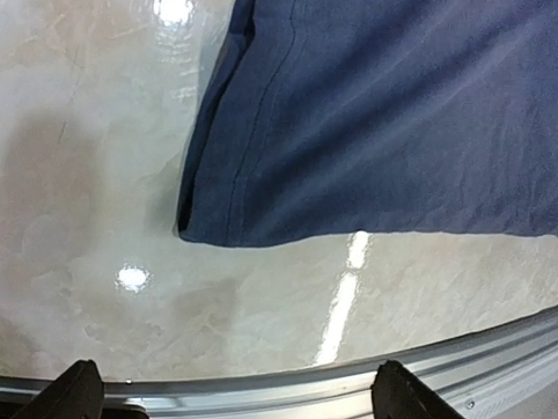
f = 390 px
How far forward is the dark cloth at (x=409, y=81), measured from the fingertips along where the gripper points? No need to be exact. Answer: 0.12 m
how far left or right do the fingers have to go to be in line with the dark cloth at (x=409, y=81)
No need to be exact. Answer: 0.09 m to the right
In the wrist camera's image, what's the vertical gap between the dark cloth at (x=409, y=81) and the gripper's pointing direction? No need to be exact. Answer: 0.06 m up
